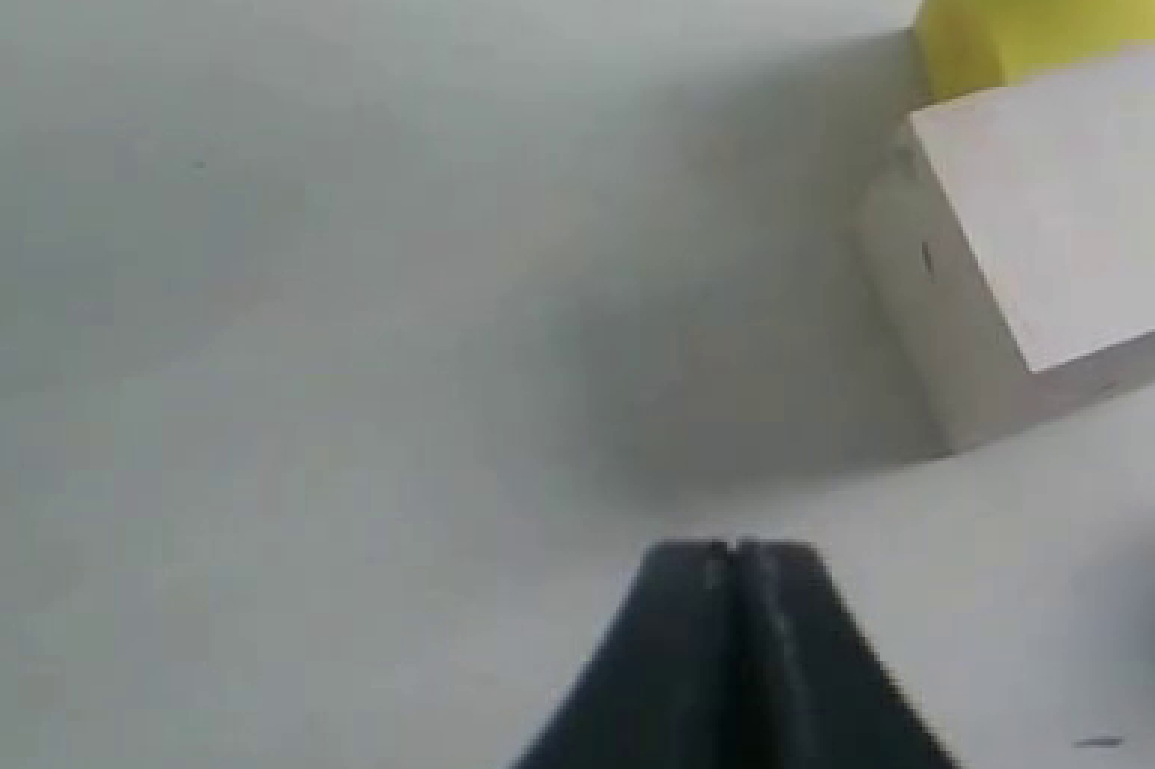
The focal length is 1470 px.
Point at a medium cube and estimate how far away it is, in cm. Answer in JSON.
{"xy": [1057, 228], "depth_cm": 39.8}
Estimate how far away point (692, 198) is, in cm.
47.6
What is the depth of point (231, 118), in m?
0.469
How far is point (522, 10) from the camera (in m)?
0.498
